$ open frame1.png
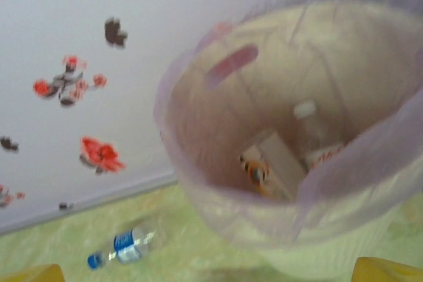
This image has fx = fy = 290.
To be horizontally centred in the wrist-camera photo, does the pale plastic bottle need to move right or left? right
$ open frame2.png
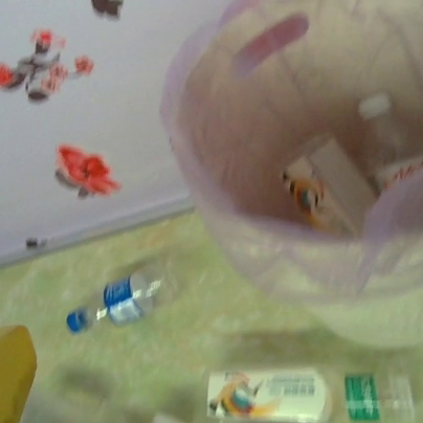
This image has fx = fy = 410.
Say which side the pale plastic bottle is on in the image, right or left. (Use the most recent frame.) left
